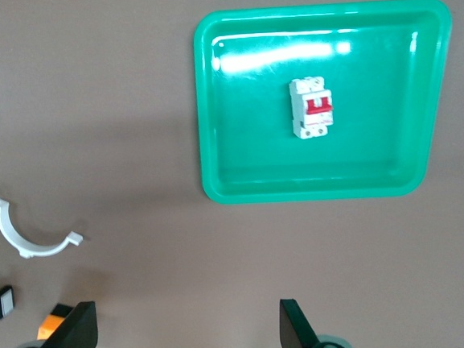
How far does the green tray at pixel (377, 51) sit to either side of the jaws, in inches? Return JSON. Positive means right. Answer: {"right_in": 9.7}
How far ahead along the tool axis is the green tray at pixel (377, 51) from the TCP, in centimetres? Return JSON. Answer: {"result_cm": 28.8}
